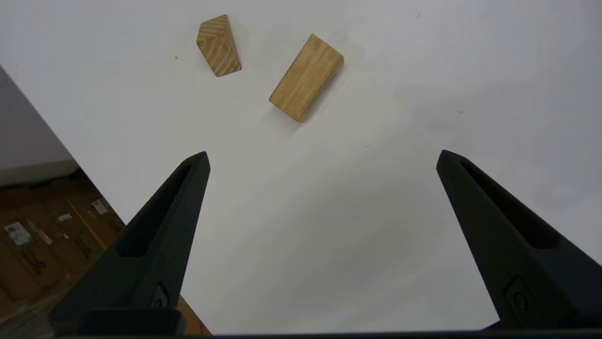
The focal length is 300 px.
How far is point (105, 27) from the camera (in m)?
0.275
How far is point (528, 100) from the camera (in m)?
0.236
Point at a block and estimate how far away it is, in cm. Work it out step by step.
Position in the image: (316, 65)
Opposite edges: (283, 111), (329, 45)
Apparent size = √((329 - 283)² + (111 - 45)²) = 80 px
Physical size ≈ 5.9 cm
Depth = focal length × physical size / apparent size = 300 × 5.9 / 80 = 22.1 cm
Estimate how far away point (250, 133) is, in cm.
27.1
